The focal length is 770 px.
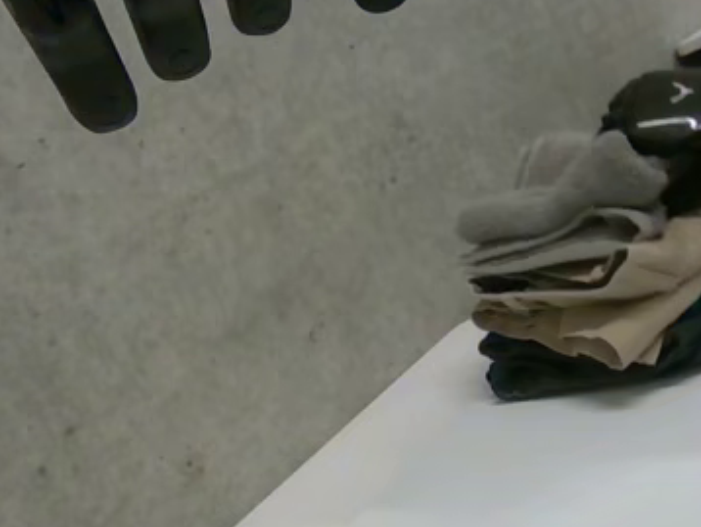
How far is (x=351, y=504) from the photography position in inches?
25.84

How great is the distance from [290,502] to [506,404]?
0.749 ft

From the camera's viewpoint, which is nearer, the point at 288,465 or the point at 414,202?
the point at 288,465

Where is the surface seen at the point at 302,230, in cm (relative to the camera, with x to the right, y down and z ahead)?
(-5.3, -3.7, 89.0)

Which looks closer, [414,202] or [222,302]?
[222,302]

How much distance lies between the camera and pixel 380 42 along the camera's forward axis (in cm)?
104.5

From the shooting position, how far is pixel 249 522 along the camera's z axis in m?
0.741

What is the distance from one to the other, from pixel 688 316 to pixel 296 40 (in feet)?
1.938

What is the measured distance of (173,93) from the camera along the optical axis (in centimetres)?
82.0

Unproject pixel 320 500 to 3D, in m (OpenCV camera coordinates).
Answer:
(-0.027, 0.218, 0.702)

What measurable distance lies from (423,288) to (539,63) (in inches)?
20.60

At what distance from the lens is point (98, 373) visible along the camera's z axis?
70.7 cm

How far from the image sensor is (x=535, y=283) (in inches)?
23.87

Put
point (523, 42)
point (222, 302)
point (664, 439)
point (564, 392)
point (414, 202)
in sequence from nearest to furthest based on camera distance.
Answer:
point (664, 439), point (564, 392), point (222, 302), point (414, 202), point (523, 42)

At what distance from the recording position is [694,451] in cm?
47.1

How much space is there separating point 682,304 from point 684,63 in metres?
1.332

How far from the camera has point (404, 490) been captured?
62.8 cm

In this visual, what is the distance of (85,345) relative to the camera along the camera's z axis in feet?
2.311

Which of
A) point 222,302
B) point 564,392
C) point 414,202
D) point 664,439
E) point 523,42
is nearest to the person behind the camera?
point 664,439

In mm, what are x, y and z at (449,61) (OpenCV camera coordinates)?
(147, -296, 1132)

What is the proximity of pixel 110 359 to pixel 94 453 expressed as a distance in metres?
0.085

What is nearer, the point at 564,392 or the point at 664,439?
the point at 664,439

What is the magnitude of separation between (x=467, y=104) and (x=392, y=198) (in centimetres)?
24.0
